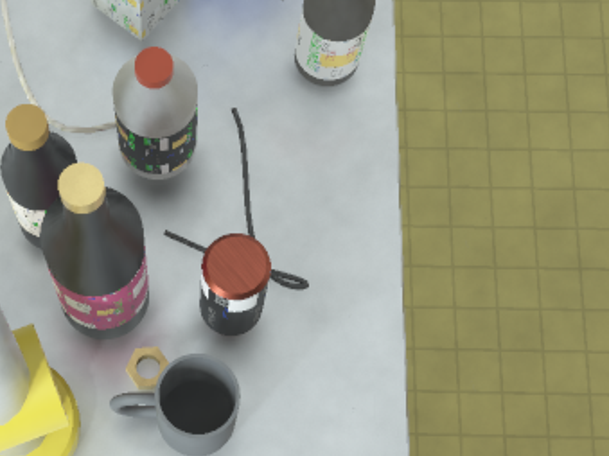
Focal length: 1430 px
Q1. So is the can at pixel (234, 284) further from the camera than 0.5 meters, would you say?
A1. yep

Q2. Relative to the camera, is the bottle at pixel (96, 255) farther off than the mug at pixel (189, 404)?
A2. nope

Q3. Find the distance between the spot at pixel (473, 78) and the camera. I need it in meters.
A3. 2.00 meters

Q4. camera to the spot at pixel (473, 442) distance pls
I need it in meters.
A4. 1.86 meters

